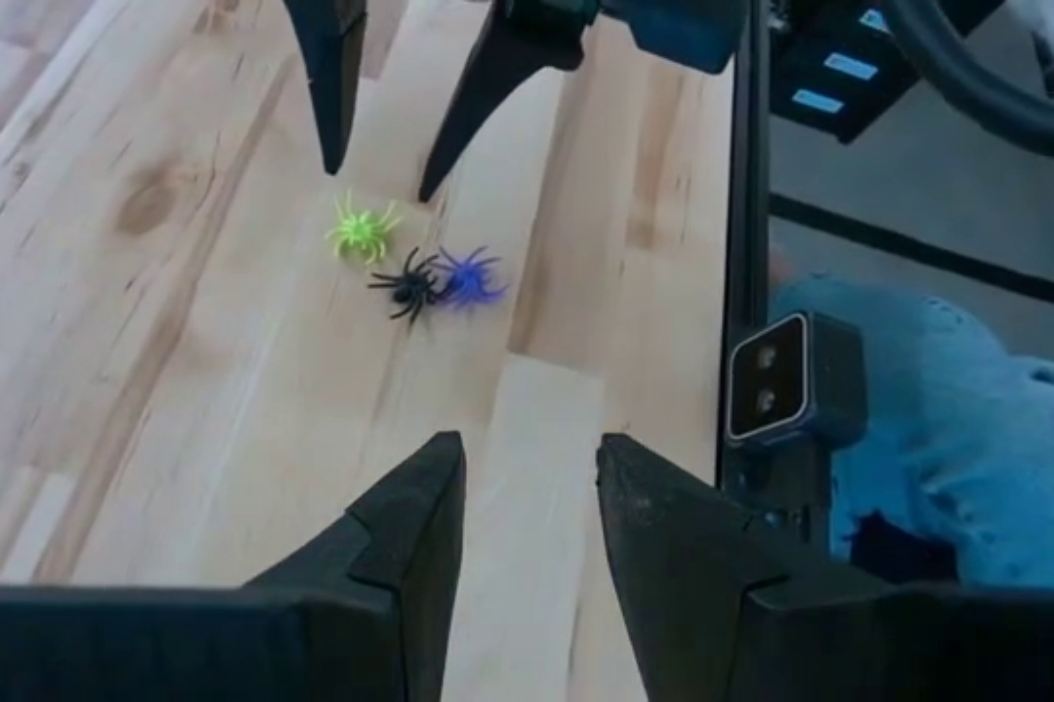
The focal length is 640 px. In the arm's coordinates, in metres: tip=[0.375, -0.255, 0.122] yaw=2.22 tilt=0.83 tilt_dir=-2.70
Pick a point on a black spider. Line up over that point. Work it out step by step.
Black spider: pixel (412, 285)
Where the gripper would land: (431, 568)
Error right in the image ~ -0.012 m
Error up in the image ~ 0.112 m
Image right, in the arm's axes = (cos(yaw), sin(yaw)) = (cos(2.22), sin(2.22)) = (-0.605, 0.797)
Image up, in the arm's axes = (-sin(yaw), cos(yaw)) = (-0.797, -0.605)
Move = error right * image right + error up * image up = -0.012 * (-0.605, 0.797) + 0.112 * (-0.797, -0.605) = (-0.082, -0.077) m
Target = tip + move = (0.375, -0.255) + (-0.082, -0.077) = (0.293, -0.332) m
Length of the move = sqrt((-0.082)**2 + (-0.077)**2) = 0.112 m
Lined up already (within 0.02 m)? 0.112 >= 0.02, so no
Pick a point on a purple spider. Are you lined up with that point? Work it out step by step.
Purple spider: pixel (469, 293)
Where the gripper would land: (431, 568)
Error right in the image ~ 0.011 m
Error up in the image ~ 0.111 m
Image right, in the arm's axes = (cos(yaw), sin(yaw)) = (cos(2.22), sin(2.22)) = (-0.605, 0.797)
Image up, in the arm's axes = (-sin(yaw), cos(yaw)) = (-0.797, -0.605)
Move = error right * image right + error up * image up = 0.011 * (-0.605, 0.797) + 0.111 * (-0.797, -0.605) = (-0.095, -0.058) m
Target = tip + move = (0.375, -0.255) + (-0.095, -0.058) = (0.280, -0.313) m
Length of the move = sqrt((-0.095)**2 + (-0.058)**2) = 0.111 m
Lined up (within 0.02 m)? 0.111 >= 0.02, so no
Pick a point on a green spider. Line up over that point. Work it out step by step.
Green spider: pixel (362, 231)
Where the gripper would land: (431, 568)
Error right in the image ~ -0.035 m
Error up in the image ~ 0.134 m
Image right, in the arm's axes = (cos(yaw), sin(yaw)) = (cos(2.22), sin(2.22)) = (-0.605, 0.797)
Image up, in the arm's axes = (-sin(yaw), cos(yaw)) = (-0.797, -0.605)
Move = error right * image right + error up * image up = -0.035 * (-0.605, 0.797) + 0.134 * (-0.797, -0.605) = (-0.086, -0.109) m
Target = tip + move = (0.375, -0.255) + (-0.086, -0.109) = (0.289, -0.364) m
Length of the move = sqrt((-0.086)**2 + (-0.109)**2) = 0.139 m
Lined up already (within 0.02 m)? 0.139 >= 0.02, so no
